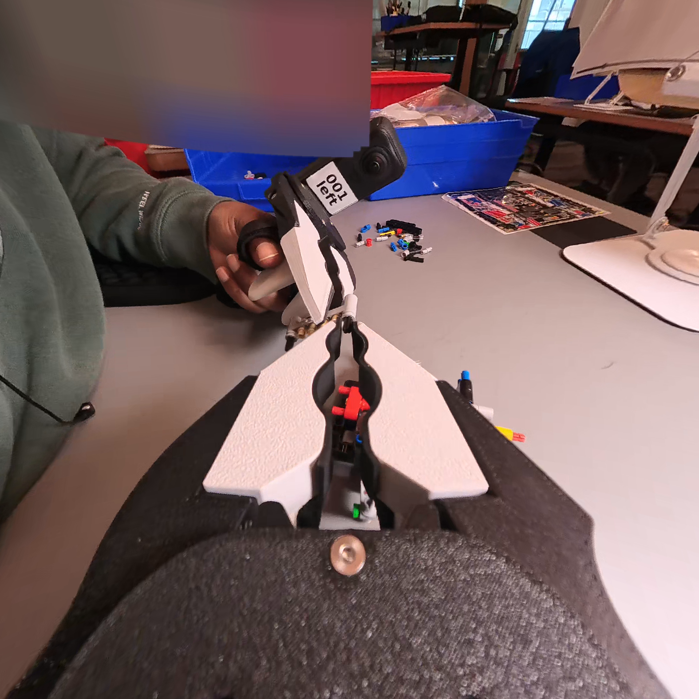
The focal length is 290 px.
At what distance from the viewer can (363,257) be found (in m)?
0.37

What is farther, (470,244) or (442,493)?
(470,244)

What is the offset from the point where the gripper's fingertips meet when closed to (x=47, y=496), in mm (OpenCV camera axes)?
(-175, 100, 17)

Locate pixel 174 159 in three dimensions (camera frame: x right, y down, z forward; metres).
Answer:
(-0.363, -0.394, 0.607)

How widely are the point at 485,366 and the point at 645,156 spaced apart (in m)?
1.80

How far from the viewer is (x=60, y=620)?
132 millimetres

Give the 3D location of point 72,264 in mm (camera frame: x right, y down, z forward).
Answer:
(-212, -65, 225)

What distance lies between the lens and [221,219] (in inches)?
9.53

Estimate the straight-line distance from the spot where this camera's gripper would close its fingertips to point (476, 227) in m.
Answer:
0.36

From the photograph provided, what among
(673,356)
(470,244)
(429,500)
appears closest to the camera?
(429,500)

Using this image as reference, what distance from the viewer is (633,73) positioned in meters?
0.30

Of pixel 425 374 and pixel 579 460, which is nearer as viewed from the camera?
pixel 425 374

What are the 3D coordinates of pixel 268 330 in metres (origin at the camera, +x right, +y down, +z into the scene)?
(-0.075, -0.018, 0.271)

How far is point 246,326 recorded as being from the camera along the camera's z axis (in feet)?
0.90

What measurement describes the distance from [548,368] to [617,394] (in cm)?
4.6

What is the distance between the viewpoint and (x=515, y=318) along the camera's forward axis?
0.28 meters

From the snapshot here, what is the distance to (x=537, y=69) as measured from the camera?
300.4cm

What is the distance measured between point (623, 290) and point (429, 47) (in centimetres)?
349.9

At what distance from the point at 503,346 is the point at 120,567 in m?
0.27

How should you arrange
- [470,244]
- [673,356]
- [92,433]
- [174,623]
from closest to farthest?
1. [174,623]
2. [92,433]
3. [673,356]
4. [470,244]

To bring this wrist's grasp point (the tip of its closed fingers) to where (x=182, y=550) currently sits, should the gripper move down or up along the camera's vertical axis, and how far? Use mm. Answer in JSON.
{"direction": "down", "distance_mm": 51}

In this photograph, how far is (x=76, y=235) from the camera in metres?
0.23

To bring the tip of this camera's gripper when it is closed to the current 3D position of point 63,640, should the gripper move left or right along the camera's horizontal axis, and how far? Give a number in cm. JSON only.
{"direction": "left", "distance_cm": 4.2}

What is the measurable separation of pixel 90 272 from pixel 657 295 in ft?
1.71

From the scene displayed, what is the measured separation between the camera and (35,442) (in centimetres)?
18.3
